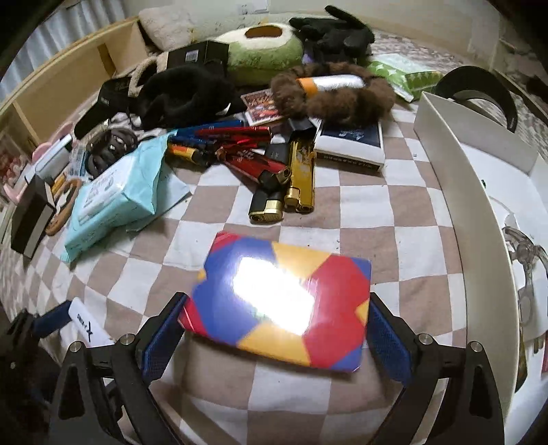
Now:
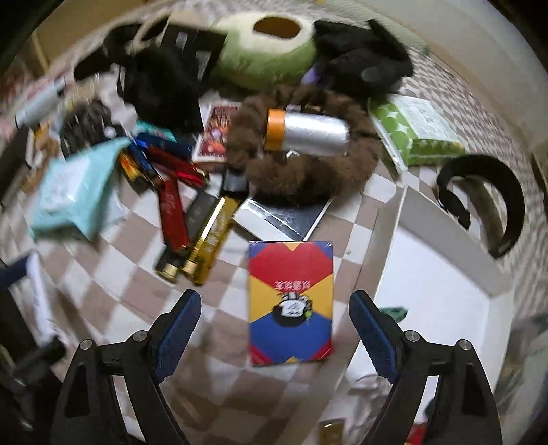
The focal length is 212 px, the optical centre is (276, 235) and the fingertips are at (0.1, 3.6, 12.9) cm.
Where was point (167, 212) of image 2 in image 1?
[247, 159]
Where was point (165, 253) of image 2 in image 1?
[256, 198]
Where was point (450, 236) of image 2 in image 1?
[480, 128]
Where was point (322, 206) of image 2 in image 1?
[376, 125]
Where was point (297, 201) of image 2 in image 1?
[357, 124]
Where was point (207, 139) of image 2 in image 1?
[253, 112]
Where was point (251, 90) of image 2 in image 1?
[266, 82]
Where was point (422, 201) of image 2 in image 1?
[447, 104]
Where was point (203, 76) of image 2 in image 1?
[225, 76]
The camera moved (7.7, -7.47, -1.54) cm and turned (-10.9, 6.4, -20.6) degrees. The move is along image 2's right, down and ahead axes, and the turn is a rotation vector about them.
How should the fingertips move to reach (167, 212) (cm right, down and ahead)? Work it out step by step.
In image 1: (247, 159)
Lens distortion: significant, but it mostly cancels in the depth
Without the rotation = (247, 159) rotated by (10.9, -6.4, 20.6) degrees = (259, 98)
Parallax in y = 98 - 212 = -114 px
Pixels from centre = 98 - 235 = -137 px
Depth = (focal length * move down - pixels from centre * move ahead) / parallax = (212 * (-7.47) - (-137) * (-1.54)) / (-114) = (-1583.64 - 210.98) / (-114) = -1794.62 / (-114) = 15.7 cm
Right of the camera ~ -8.9 cm
Down from the camera ~ -1.9 cm
Offset = (right, down, depth) - fingertips = (-8.9, -1.9, 15.7) - (0.1, 3.6, 12.9) = (-9.0, -5.5, 2.8) cm
Would closing now pinch that exact spot? no
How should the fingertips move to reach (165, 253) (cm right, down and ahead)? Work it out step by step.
In image 1: (256, 198)
Lens distortion: significant, but it mostly cancels in the depth
Without the rotation = (256, 198) rotated by (10.9, -6.4, 20.6) degrees = (253, 145)
Parallax in y = 145 - 253 = -108 px
Pixels from centre = 145 - 235 = -90 px
Depth = (focal length * move down - pixels from centre * move ahead) / parallax = (212 * (-7.47) - (-90) * (-1.54)) / (-108) = (-1583.64 - 138.6) / (-108) = -1722.24 / (-108) = 15.9 cm
Right of the camera ~ -9.2 cm
Down from the camera ~ 1.5 cm
Offset = (right, down, depth) - fingertips = (-9.2, 1.5, 15.9) - (0.1, 3.6, 12.9) = (-9.3, -2.1, 3.0) cm
Would closing now pinch that exact spot? no
